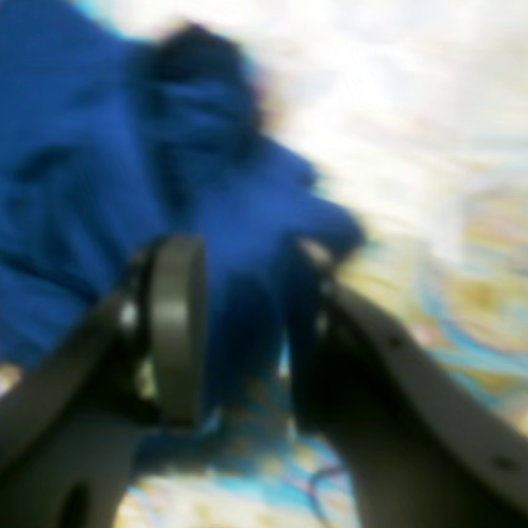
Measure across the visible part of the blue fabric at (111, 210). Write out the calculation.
Real size: about 19.1 cm
Endpoints: (8, 361), (228, 41)
Size in the image = sqrt((228 - 8)^2 + (361 - 41)^2) = 388 px
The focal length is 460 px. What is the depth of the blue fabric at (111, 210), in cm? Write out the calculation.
Depth = focal length * real size / size in the image = 460 * 19.1 / 388 = 22.6 cm
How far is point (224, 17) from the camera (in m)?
0.209
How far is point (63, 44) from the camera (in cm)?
22.6
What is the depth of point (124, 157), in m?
0.209
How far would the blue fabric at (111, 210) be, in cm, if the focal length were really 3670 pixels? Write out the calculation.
Depth = focal length * real size / size in the image = 3670 * 19.1 / 388 = 180.7 cm
